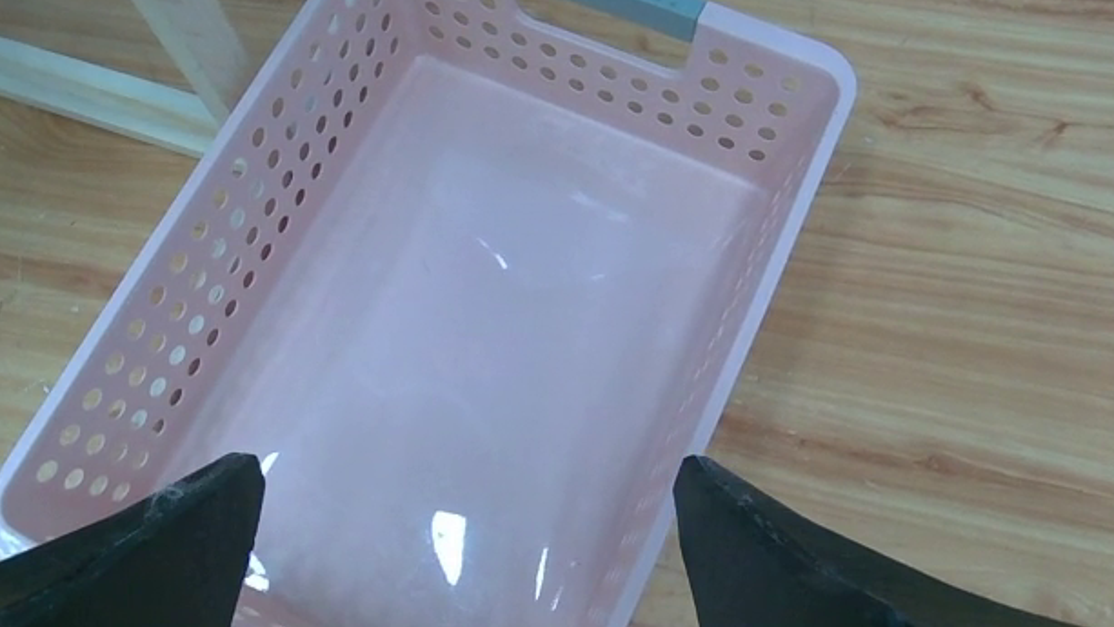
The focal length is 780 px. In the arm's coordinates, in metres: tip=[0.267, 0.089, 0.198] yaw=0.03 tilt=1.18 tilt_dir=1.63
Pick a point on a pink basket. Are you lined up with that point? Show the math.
Pink basket: pixel (438, 304)
Going straight down, the gripper lands at: (515, 554)
Gap right in the image ≈ -0.035 m
Gap up in the image ≈ 0.112 m
Image right, in the arm's axes = (cos(yaw), sin(yaw)) = (cos(0.03), sin(0.03)) = (1.000, 0.030)
Image up, in the arm's axes = (-sin(yaw), cos(yaw)) = (-0.030, 1.000)
Move = gap right × image right + gap up × image up = -0.035 × (1.000, 0.030) + 0.112 × (-0.030, 1.000) = (-0.038, 0.111) m
New position = tip + move = (0.267, 0.089) + (-0.038, 0.111) = (0.229, 0.200) m
Distance to move = √((-0.038)² + 0.111²) = 0.117 m
Lined up (within 0.02 m)? 0.117 ≥ 0.02, so no
